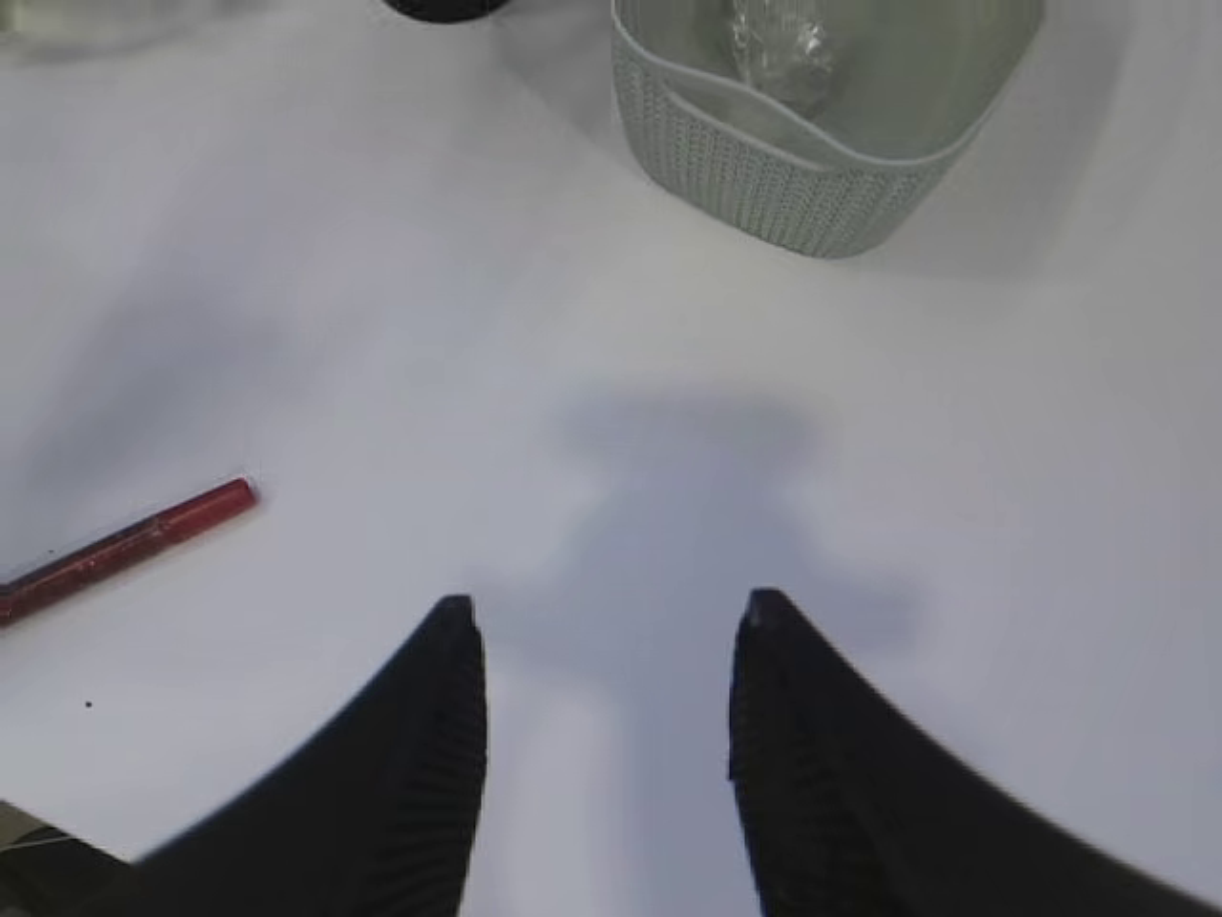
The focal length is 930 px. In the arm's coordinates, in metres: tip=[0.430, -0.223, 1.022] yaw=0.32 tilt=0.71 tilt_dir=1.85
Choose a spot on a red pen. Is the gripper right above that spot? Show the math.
Red pen: at (125, 549)
Spot straight below the gripper: (571, 668)
Gap right in the image ≈ -0.168 m
Gap up in the image ≈ 0.046 m
Image right, in the arm's axes = (cos(yaw), sin(yaw)) = (cos(0.32), sin(0.32)) = (0.949, 0.315)
Image up, in the arm's axes = (-sin(yaw), cos(yaw)) = (-0.315, 0.949)
Move = gap right × image right + gap up × image up = -0.168 × (0.949, 0.315) + 0.046 × (-0.315, 0.949) = (-0.174, -0.009) m
New position = tip + move = (0.430, -0.223) + (-0.174, -0.009) = (0.256, -0.232) m
Length of the move = √((-0.174)² + (-0.009)²) = 0.174 m
Lined up (within 0.02 m)? 0.174 ≥ 0.02, so no
